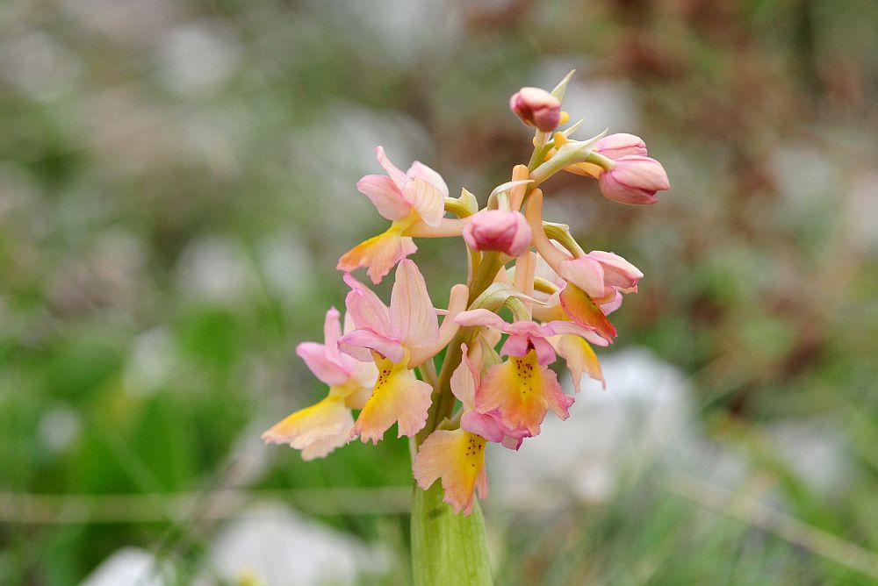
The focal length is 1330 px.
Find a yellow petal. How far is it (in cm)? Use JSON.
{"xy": [314, 428], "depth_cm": 17.5}
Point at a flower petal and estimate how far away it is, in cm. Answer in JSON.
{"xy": [521, 393], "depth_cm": 15.9}
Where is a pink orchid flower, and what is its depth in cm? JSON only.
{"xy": [398, 348], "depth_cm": 16.6}
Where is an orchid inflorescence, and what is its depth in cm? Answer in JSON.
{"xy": [473, 318], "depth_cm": 15.8}
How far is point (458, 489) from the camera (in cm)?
16.0
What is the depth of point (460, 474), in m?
0.16
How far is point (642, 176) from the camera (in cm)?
16.7
